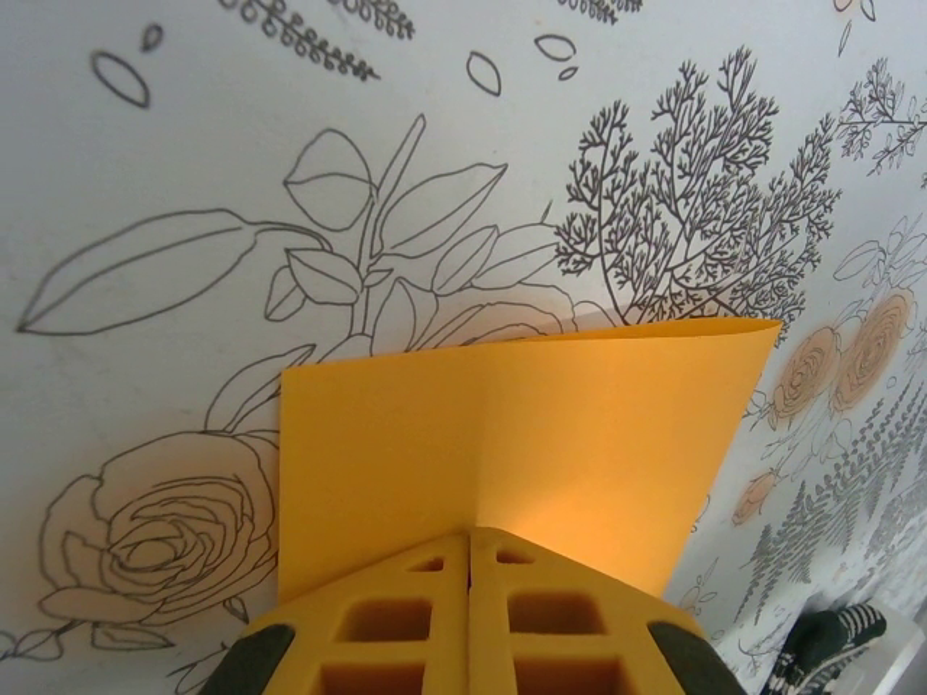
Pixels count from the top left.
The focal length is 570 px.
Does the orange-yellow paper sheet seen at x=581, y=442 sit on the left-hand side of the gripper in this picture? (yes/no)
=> no
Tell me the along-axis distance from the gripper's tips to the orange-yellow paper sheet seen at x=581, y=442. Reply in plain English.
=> The fingertips would come level with the orange-yellow paper sheet seen at x=581, y=442 after a forward move of 1.1 centimeters.
